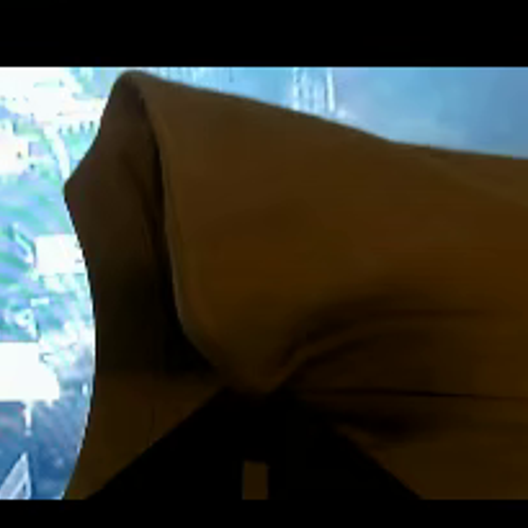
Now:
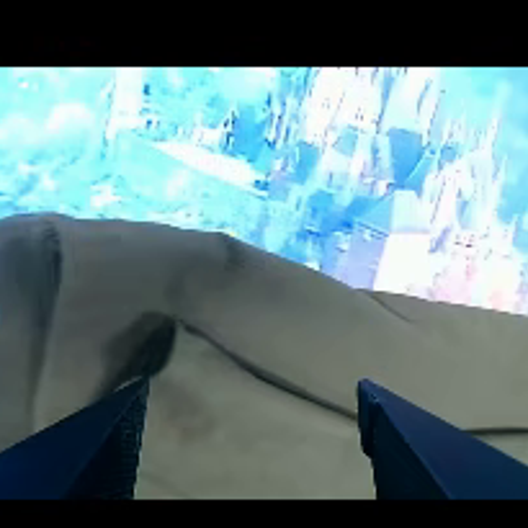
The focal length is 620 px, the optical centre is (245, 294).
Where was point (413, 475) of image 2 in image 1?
on the gripper
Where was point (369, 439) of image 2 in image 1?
on the gripper
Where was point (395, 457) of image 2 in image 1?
on the gripper
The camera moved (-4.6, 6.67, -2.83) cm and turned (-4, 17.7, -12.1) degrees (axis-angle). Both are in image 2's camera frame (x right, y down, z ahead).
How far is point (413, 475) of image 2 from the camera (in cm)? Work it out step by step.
Same point in image 1: it moves with the camera, so can't triangulate
Depth by eye ≈ 9.5 cm
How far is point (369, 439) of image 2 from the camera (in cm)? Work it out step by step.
Same point in image 1: it moves with the camera, so can't triangulate
Depth by eye ≈ 11.5 cm
